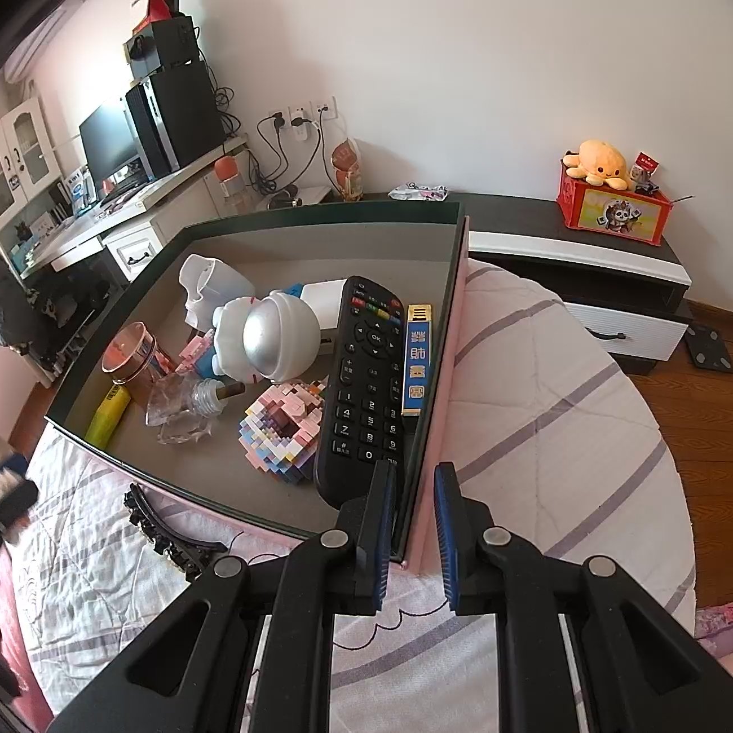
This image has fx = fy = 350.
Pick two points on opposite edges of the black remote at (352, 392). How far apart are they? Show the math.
Physical size ≈ 3.9 cm
Endpoints: (326, 390), (401, 396)
Size in the image = √((401 − 326)² + (396 − 390)²) = 75 px
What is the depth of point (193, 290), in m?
0.229
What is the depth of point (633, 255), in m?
0.794
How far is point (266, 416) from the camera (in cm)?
17.2
